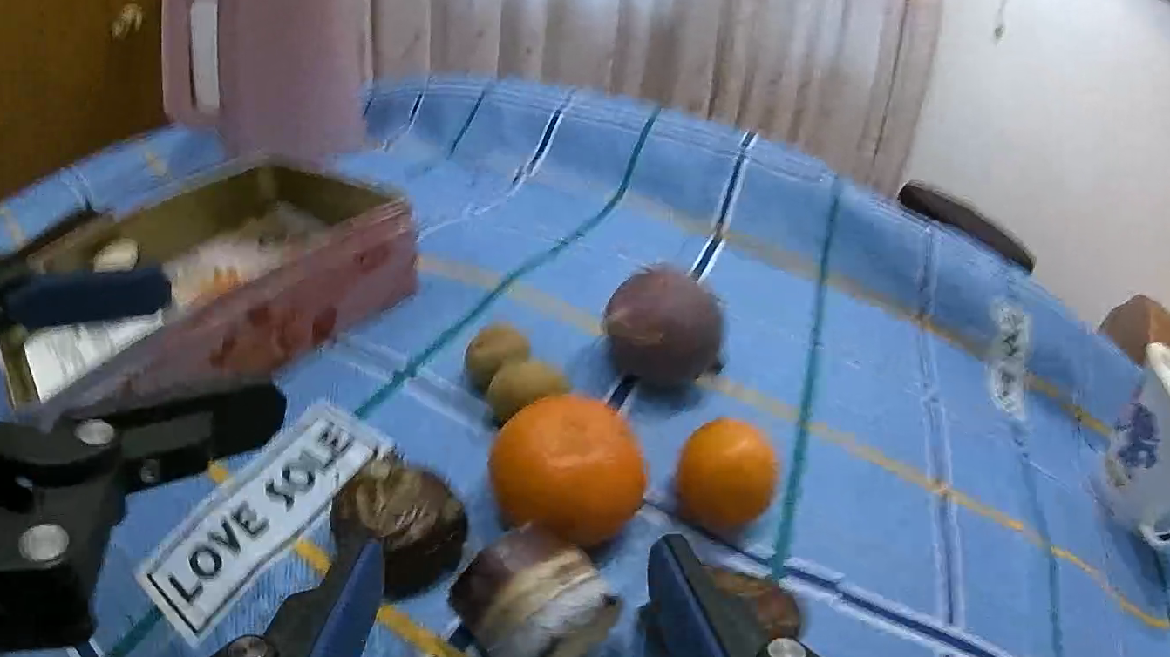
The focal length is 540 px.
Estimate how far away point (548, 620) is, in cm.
11.0
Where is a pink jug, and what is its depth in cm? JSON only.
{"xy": [286, 3], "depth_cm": 31.9}
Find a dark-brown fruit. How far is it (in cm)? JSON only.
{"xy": [663, 326], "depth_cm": 19.0}
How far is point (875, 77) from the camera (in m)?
1.369
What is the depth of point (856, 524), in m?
0.167
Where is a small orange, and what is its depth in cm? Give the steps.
Location: (567, 467)
Endpoints: (494, 443), (645, 490)
Size in the image = sqrt((645 - 494)**2 + (490 - 443)**2) = 158 px
Real size ~ 4.5 cm
Distance = focal length * real size / size in the image = 540 * 4.5 / 158 = 15.4 cm
